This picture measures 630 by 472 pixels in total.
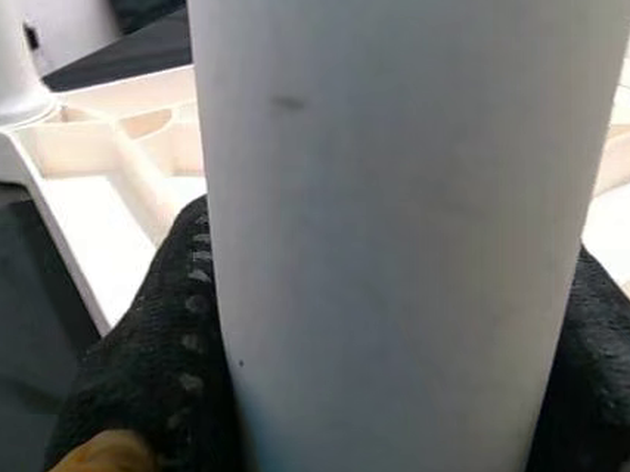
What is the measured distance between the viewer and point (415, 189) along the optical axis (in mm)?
49

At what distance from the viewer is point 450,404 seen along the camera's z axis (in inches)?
2.19

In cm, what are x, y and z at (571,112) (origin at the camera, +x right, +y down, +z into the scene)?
(2.2, -1.1, 5.2)

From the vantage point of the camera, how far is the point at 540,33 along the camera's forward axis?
0.160 ft

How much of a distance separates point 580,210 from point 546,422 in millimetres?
23

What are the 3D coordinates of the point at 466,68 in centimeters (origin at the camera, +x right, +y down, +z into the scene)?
(1.2, -1.4, 4.8)

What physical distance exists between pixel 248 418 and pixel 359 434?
0.013 m

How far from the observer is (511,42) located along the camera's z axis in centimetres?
4.8

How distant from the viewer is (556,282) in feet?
0.181

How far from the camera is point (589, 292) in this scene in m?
0.067

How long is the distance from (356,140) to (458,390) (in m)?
0.024

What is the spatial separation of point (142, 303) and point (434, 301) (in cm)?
3.2

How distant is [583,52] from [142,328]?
4.9 cm

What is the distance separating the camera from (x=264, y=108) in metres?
0.051

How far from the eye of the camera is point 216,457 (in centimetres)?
6.0

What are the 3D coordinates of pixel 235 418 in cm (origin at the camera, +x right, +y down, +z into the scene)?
(-0.8, 1.9, 6.5)

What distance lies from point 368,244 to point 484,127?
0.014 metres

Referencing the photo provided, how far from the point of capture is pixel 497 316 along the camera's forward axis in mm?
53
